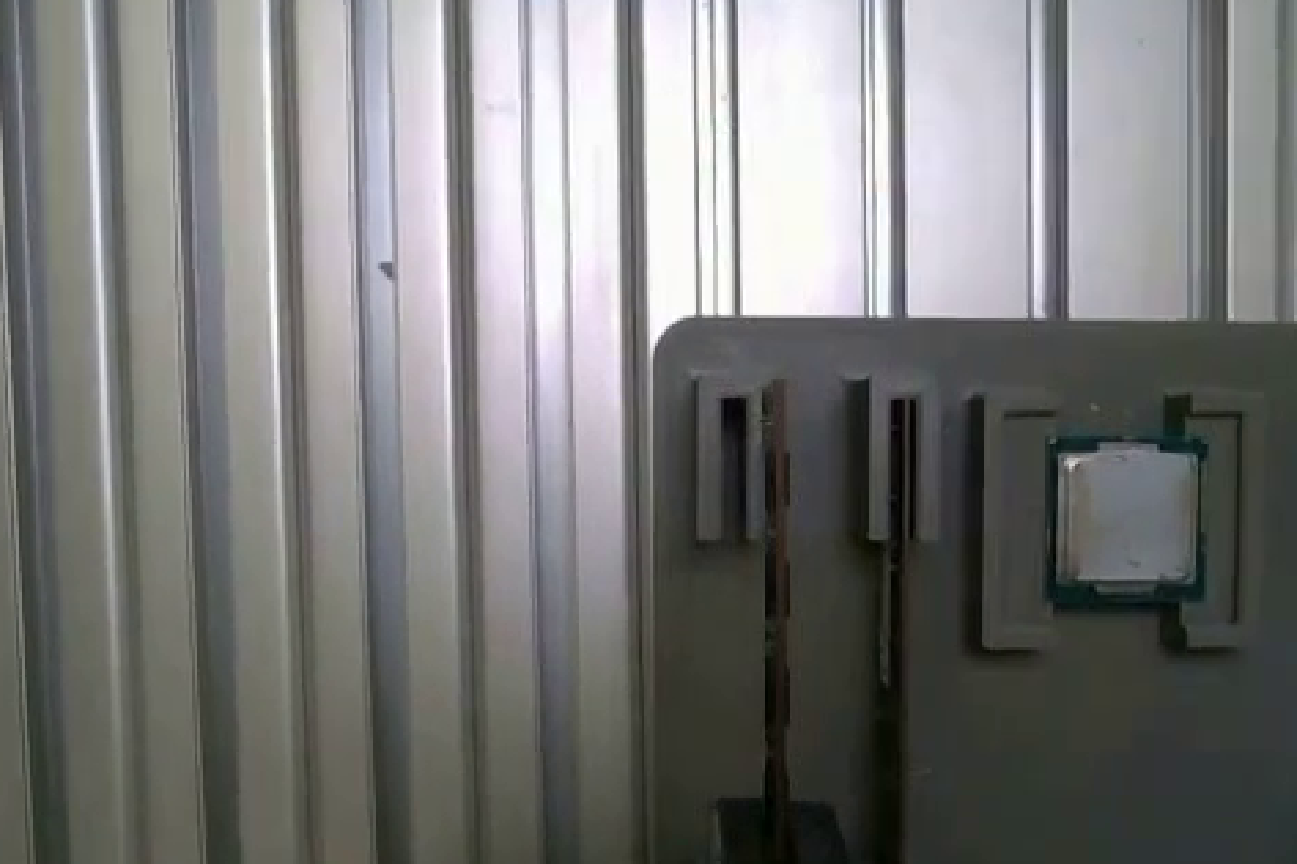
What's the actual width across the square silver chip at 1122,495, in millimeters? My estimate is 32 mm.
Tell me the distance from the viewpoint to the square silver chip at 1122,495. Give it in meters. It's roughly 0.238 m from the lens.
